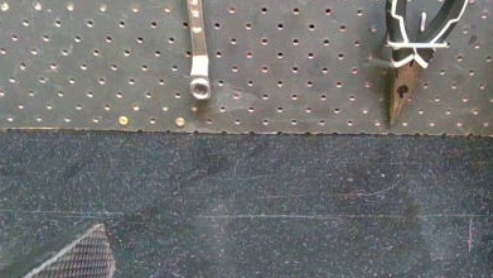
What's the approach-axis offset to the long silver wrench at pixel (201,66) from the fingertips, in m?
Approximately 0.233 meters
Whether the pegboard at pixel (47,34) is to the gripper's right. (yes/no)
No
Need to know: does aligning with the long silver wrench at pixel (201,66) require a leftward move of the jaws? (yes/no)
Yes
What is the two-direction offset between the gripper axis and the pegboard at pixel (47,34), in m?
Left by 0.223 meters and down by 0.032 meters
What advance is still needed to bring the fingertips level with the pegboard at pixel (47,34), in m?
Approximately 0.238 meters
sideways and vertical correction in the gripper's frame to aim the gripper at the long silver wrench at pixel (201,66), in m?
Left by 0.095 meters and down by 0.055 meters
